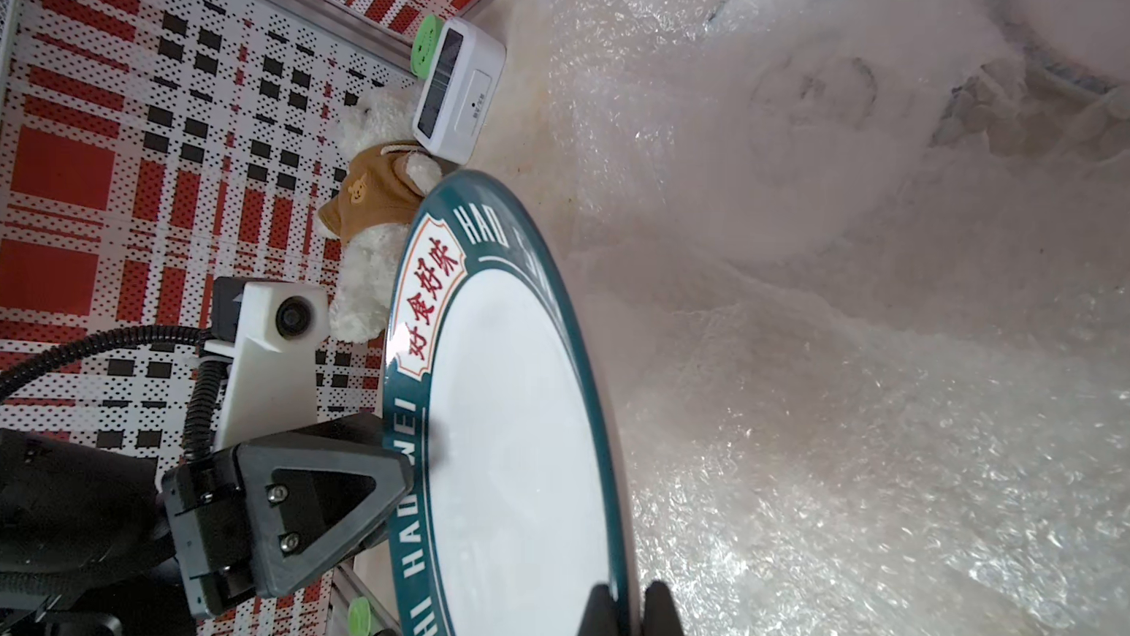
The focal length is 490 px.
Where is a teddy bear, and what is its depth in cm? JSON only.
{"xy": [393, 175], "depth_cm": 59.1}
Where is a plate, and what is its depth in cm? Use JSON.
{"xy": [510, 525], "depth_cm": 17.1}
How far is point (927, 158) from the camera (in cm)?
23.6
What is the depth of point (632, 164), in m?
0.38
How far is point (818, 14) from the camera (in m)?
0.29
